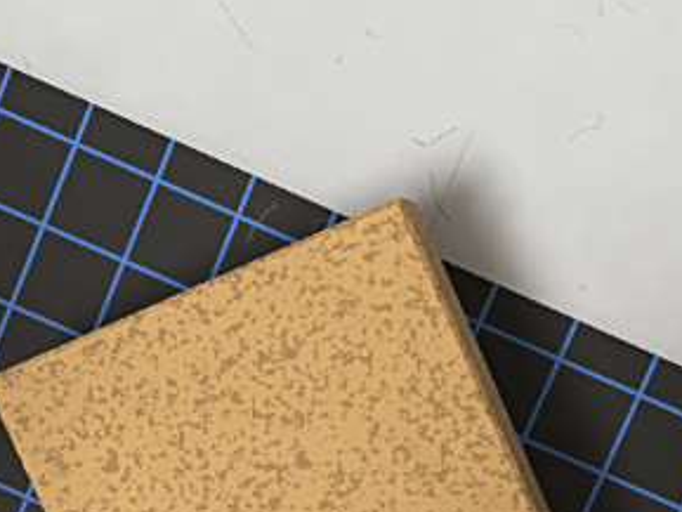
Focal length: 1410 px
Q1. how far is it the spot at pixel (463, 458) to the box near (286, 482)
I need it in centimetres. Digits only.
A1. 2.6

Q2. what depth is the box near (286, 482) at
I need it in centimetres. Digits only.
A2. 20.3

Q3. Please report the distance between the lens and the spot at pixel (463, 458). I need it in centimetres. Digits only.
A3. 20.0

Q4. How far are the spot at pixel (494, 230) and the spot at pixel (395, 8) from each other? I need it in centimetres. Digits only.
A4. 3.8

Q5. Camera distance of the spot at pixel (494, 230)? I need it in centimetres. Digits only.
A5. 22.7

Q6. Say the depth of the spot at pixel (395, 8). I need it in centimetres. Digits only.
A6. 22.9

